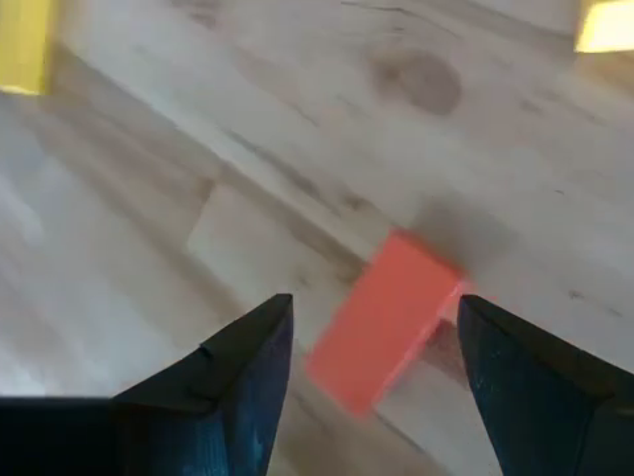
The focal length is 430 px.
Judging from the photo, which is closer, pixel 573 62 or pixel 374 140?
pixel 573 62

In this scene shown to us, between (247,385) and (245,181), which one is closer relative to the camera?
(247,385)

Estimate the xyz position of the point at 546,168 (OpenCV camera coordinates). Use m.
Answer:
(0.073, -0.022, 0.132)

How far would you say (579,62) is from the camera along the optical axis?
0.419 ft

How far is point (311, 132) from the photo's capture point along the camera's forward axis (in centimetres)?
17.0

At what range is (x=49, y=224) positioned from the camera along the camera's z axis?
0.795 ft

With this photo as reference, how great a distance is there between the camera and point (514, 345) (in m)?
0.077

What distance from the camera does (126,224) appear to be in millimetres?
216

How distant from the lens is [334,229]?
0.165m

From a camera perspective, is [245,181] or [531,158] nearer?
[531,158]

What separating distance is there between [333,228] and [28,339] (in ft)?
0.656

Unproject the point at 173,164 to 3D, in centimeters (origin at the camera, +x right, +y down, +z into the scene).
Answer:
(-6.6, -3.4, 20.2)

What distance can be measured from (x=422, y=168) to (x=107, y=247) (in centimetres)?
16.2

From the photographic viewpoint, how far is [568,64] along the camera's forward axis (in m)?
0.129

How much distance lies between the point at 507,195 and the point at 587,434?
0.092m

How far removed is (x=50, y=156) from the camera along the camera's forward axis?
0.242 metres

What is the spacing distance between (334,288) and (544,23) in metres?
0.115
